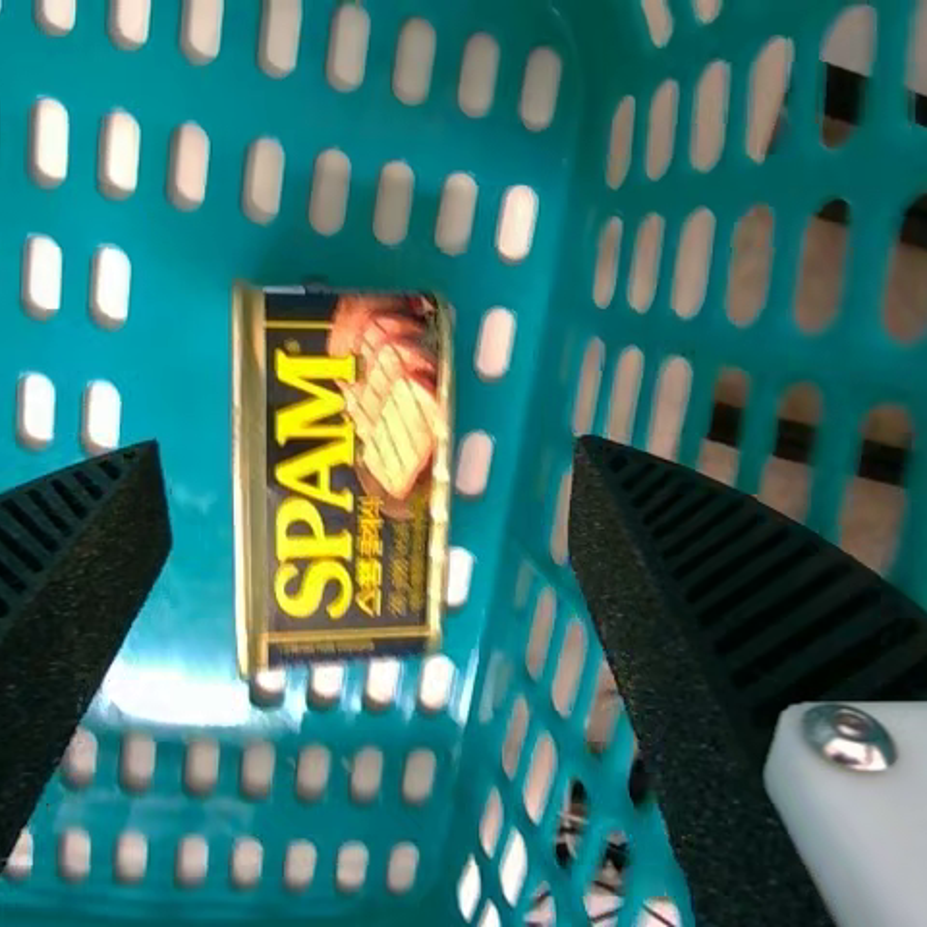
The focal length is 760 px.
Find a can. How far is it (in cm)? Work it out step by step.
Position in the image: (344, 474)
Edge pixels: (343, 294), (343, 657)
Apparent size = 657 − 294 = 363 px
True size ≈ 8.3 cm
Distance from the camera = focal length × true size / apparent size = 760 × 8.3 / 363 = 17.4 cm
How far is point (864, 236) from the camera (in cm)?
11.3
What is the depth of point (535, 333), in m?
0.216
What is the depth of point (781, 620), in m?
0.087
